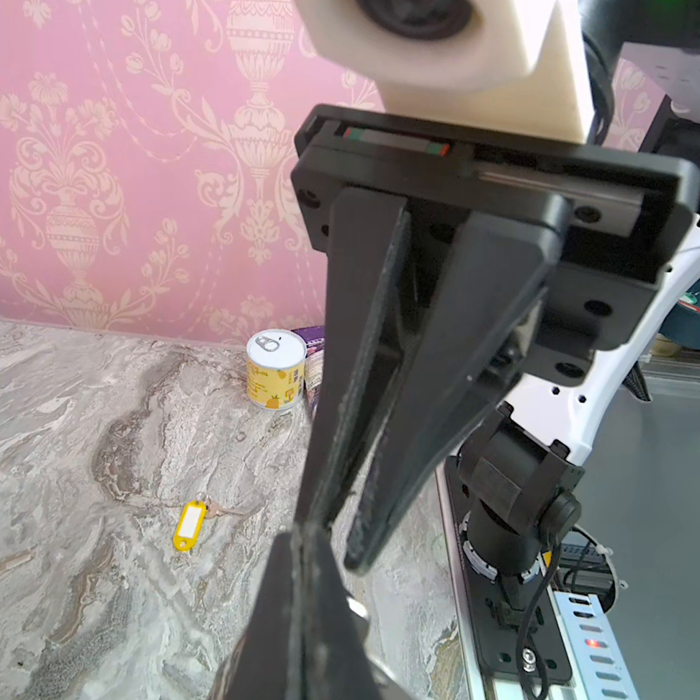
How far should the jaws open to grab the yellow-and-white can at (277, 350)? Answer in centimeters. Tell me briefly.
About 6.8cm.

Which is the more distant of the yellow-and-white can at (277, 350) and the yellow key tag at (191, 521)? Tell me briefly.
I'd go with the yellow-and-white can.

